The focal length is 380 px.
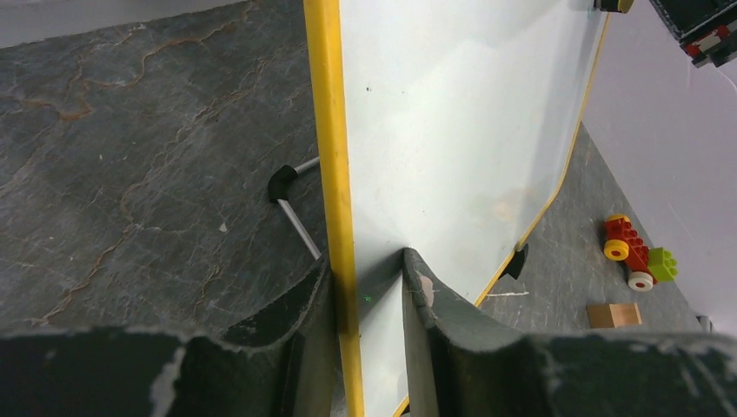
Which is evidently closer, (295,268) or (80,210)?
(80,210)

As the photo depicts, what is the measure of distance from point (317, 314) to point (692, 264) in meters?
0.762

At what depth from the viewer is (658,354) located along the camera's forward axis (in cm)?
3.3

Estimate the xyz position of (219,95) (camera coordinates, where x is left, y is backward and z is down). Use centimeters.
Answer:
(9.5, -22.9, -7.0)

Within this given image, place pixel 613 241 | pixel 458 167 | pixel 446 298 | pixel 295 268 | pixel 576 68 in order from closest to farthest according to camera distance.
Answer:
1. pixel 446 298
2. pixel 458 167
3. pixel 295 268
4. pixel 576 68
5. pixel 613 241

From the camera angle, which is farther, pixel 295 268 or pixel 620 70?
pixel 620 70

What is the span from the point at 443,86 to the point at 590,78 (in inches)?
10.16

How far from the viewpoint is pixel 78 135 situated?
0.588 ft

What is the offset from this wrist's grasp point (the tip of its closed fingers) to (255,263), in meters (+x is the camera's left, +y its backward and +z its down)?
(0.066, -0.063, 0.012)

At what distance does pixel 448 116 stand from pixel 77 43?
0.193m

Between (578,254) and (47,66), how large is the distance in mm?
496

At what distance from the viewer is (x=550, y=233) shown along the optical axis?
420 mm

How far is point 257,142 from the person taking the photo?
0.771 feet

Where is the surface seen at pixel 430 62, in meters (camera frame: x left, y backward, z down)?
(-0.018, -0.118, -0.046)

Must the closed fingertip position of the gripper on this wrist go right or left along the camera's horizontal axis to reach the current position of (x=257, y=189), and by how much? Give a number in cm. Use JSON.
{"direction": "left", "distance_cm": 6.8}

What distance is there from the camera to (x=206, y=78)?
226mm

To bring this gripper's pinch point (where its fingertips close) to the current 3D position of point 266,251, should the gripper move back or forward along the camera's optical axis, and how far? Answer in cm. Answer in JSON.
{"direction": "forward", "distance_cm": 6.9}

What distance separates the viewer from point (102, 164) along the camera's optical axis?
0.594 ft

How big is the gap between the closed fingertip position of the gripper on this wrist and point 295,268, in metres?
0.091

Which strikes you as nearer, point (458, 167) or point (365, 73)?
point (365, 73)

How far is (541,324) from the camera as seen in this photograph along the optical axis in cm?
35.9

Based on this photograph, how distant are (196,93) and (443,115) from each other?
159 mm

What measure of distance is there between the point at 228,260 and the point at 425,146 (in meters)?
0.131

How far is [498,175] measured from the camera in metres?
0.208

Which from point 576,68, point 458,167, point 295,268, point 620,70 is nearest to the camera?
point 458,167

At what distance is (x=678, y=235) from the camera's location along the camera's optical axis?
1.999 ft

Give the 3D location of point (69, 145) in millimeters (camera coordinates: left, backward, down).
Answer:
(144, -176, -30)
